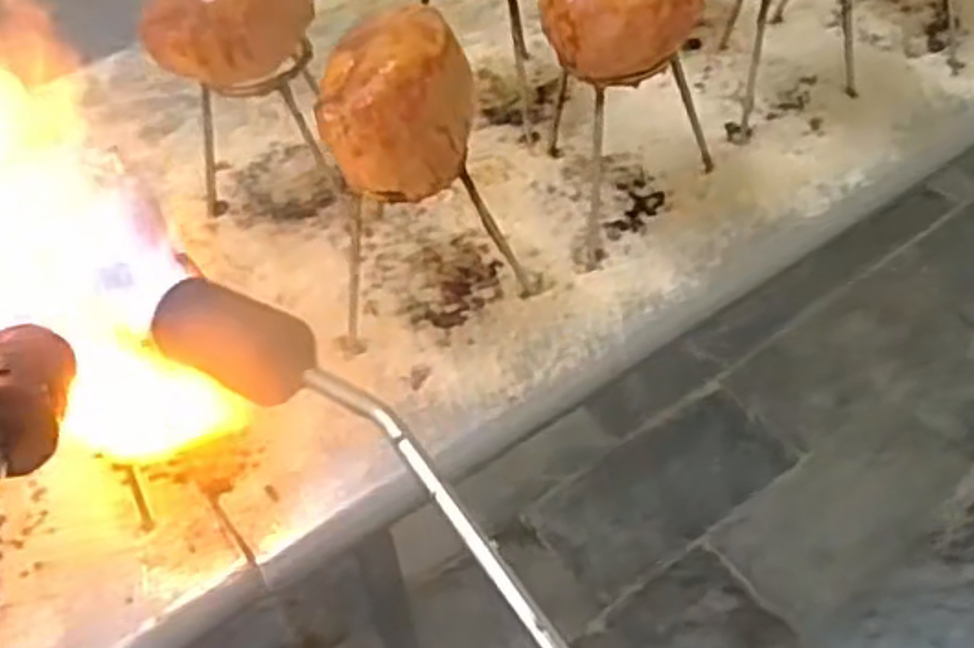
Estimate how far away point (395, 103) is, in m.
0.662
